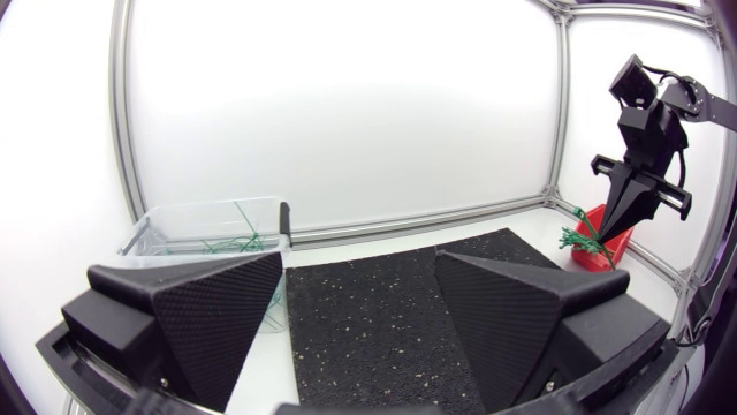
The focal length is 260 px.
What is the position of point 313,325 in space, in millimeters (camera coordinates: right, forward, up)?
(-70, 372, -219)

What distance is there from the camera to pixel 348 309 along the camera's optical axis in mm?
410

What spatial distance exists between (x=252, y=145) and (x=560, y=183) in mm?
1051

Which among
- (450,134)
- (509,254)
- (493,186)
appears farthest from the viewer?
(493,186)

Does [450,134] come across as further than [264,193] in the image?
Yes

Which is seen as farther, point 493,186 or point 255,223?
point 493,186

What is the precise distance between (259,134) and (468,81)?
21.22 inches

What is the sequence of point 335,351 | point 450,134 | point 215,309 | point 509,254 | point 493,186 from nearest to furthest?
point 215,309, point 335,351, point 509,254, point 450,134, point 493,186

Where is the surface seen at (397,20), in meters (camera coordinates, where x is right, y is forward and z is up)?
(0.093, 0.512, 0.390)

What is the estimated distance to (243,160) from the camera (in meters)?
0.540

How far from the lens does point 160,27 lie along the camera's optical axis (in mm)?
372

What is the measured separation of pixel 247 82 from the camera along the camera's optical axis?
48.3cm

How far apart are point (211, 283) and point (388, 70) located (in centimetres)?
58.3

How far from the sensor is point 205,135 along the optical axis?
19.54 inches

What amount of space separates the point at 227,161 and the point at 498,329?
58.4 cm

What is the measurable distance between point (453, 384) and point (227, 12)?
770 millimetres

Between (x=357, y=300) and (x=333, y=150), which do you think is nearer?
(x=357, y=300)

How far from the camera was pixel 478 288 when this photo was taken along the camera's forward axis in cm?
7.5

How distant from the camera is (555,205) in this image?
2.578 ft

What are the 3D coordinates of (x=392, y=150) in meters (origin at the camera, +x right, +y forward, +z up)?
(0.083, 0.625, 0.091)

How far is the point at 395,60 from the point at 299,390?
2.121 feet

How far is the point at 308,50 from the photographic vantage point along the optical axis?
0.492 m

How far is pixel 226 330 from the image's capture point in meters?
0.069
